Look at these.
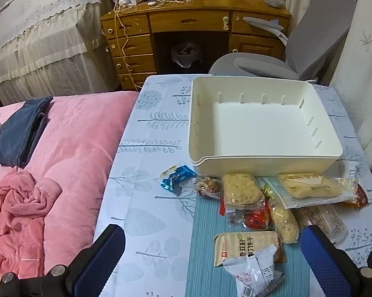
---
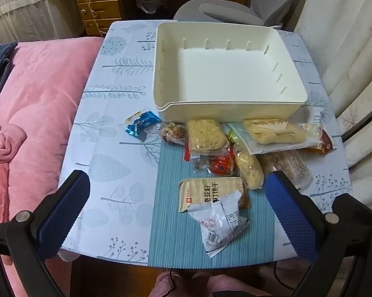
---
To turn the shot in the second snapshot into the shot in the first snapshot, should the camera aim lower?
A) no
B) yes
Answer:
A)
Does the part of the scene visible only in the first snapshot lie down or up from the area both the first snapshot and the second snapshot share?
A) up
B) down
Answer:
A)
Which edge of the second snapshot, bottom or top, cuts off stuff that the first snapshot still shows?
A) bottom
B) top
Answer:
B)
